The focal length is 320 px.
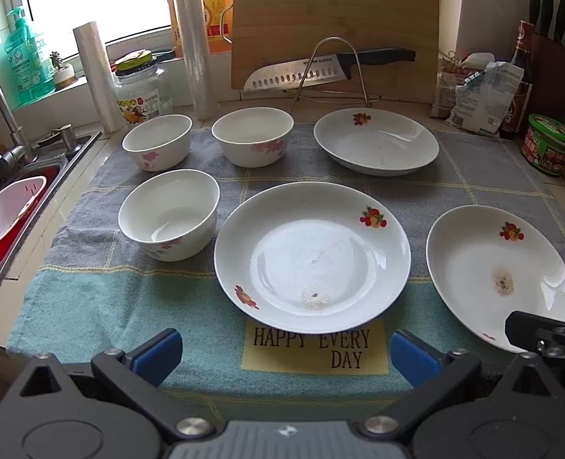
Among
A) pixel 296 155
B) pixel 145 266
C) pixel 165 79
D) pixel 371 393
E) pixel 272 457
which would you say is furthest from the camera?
pixel 165 79

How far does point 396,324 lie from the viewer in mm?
260

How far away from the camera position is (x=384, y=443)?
0.166 feet

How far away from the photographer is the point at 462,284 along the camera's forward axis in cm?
27.7

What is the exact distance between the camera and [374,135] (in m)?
0.476

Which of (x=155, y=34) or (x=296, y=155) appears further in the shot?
(x=155, y=34)

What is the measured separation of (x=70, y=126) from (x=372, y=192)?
59.7 cm

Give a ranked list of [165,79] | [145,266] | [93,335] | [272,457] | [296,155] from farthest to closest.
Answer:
1. [165,79]
2. [296,155]
3. [145,266]
4. [93,335]
5. [272,457]

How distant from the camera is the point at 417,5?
0.410m

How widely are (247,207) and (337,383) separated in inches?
7.68

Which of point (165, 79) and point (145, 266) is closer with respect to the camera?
point (145, 266)

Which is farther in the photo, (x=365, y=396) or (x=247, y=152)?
(x=247, y=152)

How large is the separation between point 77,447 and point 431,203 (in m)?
0.406

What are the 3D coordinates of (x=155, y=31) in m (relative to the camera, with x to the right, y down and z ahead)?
(-0.299, -0.475, 0.610)

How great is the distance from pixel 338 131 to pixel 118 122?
44.9cm

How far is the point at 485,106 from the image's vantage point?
463 mm

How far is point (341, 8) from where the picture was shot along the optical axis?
1.440 feet

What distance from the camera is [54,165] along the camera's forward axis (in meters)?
0.539

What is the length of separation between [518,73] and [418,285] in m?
0.453

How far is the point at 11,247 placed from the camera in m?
0.357

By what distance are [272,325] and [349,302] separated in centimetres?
7.9

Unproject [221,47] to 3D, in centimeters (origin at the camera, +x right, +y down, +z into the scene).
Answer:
(-11.9, -35.9, 54.8)

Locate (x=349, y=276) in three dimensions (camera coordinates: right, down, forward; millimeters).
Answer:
(63, 44, 293)
